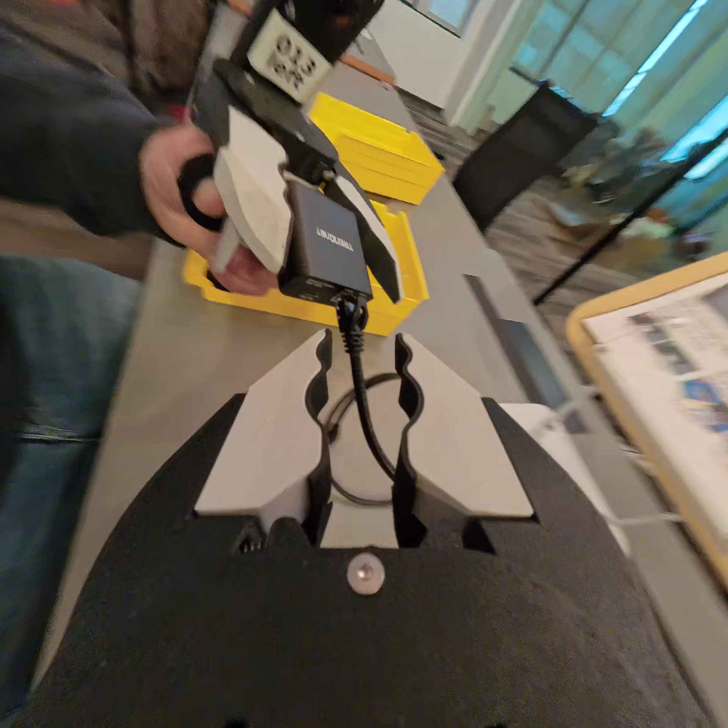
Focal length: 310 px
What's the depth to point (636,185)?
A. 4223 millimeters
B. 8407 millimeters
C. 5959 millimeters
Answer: A.
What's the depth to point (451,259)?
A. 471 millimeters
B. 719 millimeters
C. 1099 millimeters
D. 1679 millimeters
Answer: B.
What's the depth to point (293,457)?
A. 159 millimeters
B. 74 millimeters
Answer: B.
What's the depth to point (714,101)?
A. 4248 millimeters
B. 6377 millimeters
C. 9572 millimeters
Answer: A.
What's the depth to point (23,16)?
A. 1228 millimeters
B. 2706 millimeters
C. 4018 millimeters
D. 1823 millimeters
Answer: D.
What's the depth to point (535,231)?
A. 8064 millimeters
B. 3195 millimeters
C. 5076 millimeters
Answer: B.
